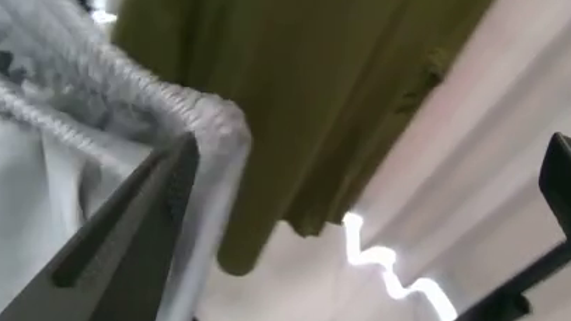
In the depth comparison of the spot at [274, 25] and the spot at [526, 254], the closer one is the spot at [274, 25].
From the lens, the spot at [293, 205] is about 0.691 m away.
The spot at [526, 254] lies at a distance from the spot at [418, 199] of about 0.312 m.
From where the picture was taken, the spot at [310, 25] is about 0.461 m away.
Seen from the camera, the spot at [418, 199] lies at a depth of 1.197 m.
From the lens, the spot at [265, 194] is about 0.625 m away.
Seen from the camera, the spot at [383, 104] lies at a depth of 0.561 m.
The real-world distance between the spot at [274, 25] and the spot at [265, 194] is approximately 0.245 m.
